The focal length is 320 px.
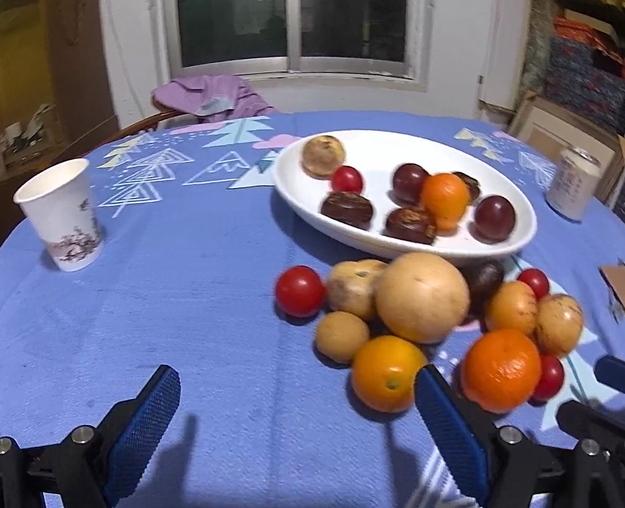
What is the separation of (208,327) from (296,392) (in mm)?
69

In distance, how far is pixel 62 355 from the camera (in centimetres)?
15.7

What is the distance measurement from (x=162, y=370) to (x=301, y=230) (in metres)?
0.18

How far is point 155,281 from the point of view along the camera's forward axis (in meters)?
0.22

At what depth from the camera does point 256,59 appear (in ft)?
4.03

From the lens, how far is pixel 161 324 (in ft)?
0.61

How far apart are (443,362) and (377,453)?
0.07 metres

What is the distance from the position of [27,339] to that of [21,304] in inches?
1.91

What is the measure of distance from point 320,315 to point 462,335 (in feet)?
0.31

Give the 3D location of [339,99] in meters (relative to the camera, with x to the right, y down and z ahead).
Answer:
(0.124, -0.678, 1.284)

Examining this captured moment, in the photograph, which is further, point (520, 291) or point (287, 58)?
point (287, 58)

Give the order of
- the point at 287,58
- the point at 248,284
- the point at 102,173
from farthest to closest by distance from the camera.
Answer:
the point at 287,58 > the point at 102,173 > the point at 248,284

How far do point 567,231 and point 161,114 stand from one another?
115.3 cm

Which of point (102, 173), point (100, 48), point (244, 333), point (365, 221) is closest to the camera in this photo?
point (244, 333)

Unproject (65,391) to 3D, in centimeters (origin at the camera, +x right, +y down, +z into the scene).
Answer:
(-15.0, 8.0, 13.7)

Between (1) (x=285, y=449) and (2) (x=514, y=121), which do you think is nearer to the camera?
(1) (x=285, y=449)

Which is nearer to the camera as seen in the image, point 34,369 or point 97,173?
point 34,369

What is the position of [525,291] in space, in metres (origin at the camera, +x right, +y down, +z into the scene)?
(0.132, 0.019, 0.165)

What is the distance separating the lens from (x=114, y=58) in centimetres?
97.3

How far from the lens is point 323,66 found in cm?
126.5

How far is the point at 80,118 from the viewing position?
863mm

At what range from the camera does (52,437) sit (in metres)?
0.11

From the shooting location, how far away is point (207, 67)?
1.22 m
